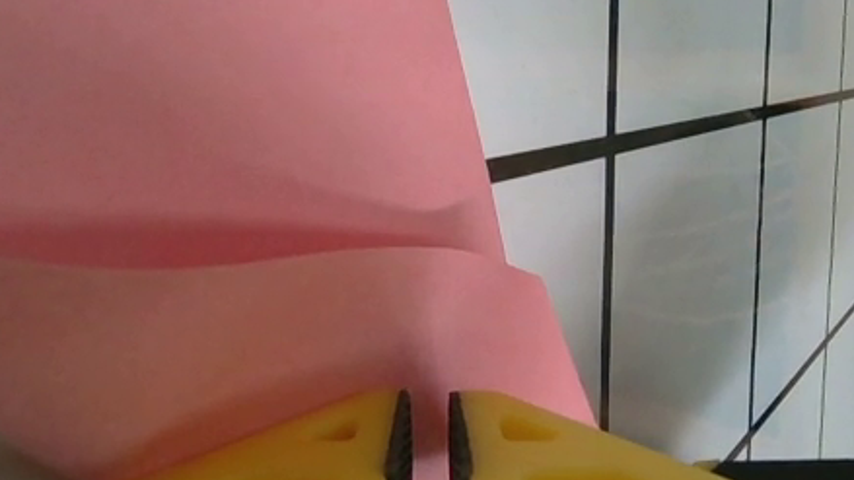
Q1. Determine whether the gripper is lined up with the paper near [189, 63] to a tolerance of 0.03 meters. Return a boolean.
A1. False

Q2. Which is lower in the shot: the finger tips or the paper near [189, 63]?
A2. The finger tips

